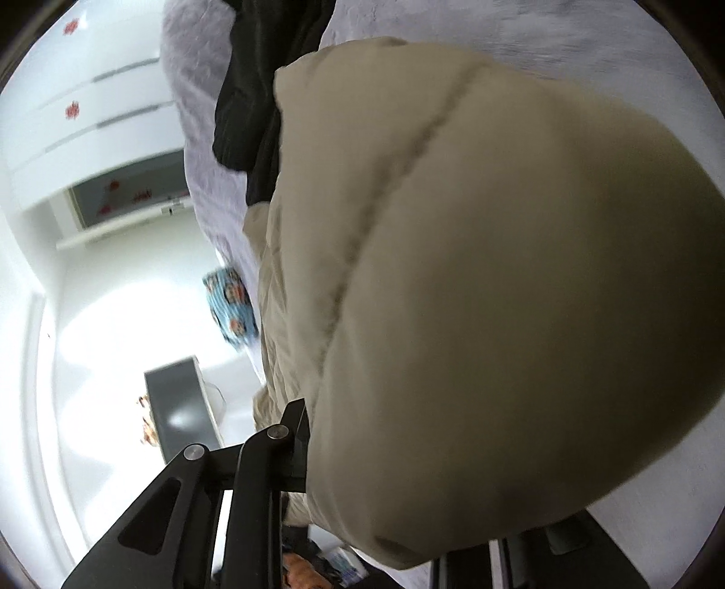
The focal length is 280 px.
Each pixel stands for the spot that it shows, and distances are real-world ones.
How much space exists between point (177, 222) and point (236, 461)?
2746mm

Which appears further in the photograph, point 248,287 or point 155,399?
point 155,399

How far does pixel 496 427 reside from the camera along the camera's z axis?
45 millimetres

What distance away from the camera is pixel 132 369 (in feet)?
4.742

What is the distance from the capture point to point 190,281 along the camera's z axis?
1899 millimetres

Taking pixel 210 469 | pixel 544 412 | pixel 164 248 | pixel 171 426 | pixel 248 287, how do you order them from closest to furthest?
pixel 544 412 < pixel 210 469 < pixel 248 287 < pixel 171 426 < pixel 164 248

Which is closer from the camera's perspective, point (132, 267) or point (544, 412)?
point (544, 412)

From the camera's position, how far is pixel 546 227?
0.132 feet

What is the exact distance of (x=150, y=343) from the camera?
5.172ft

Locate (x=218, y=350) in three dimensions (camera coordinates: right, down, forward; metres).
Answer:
(-0.995, 0.289, 1.757)

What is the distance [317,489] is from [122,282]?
100.03 inches

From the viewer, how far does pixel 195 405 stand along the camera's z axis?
148.0cm

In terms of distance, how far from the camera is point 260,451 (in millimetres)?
67

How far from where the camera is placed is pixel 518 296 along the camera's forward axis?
44 mm

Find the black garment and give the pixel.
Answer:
(263, 91)

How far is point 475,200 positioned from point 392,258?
0.075ft

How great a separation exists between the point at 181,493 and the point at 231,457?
0.072 feet

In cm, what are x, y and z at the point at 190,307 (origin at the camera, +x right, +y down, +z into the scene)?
(-128.1, -1.4, 181.4)
